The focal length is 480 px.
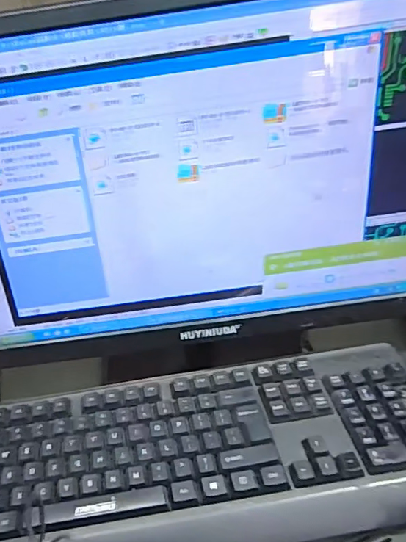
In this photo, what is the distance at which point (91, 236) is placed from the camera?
0.405 meters

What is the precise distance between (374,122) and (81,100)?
9.06 inches

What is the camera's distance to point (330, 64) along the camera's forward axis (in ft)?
1.252

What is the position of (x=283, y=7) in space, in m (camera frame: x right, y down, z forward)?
(0.054, -0.186, 0.356)

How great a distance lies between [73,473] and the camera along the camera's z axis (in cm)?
38.1

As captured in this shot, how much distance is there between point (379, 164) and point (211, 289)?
173 millimetres

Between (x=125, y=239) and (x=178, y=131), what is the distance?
0.100 meters

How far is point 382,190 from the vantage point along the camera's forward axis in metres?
0.434

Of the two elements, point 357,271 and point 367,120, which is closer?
point 367,120

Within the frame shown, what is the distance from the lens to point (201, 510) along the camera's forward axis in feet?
1.209

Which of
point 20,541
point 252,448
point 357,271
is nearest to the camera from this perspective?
point 20,541

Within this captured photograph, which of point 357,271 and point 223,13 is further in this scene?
point 357,271

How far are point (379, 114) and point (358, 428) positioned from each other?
0.839 feet

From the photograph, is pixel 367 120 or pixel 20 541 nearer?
pixel 20 541

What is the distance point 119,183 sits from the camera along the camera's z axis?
39.1cm

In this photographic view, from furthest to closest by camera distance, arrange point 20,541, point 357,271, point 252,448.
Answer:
point 357,271 → point 252,448 → point 20,541

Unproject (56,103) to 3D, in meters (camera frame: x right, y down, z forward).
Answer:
(-0.111, -0.126, 0.353)

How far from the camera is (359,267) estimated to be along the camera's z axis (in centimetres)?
46.0

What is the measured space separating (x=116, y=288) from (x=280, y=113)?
0.651 ft

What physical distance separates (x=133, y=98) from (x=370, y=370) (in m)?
0.317

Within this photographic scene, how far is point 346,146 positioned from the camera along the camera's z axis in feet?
1.352

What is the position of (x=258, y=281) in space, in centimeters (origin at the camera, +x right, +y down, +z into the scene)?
(4.7, 1.0, 44.8)

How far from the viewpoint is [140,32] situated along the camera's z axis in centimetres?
34.6
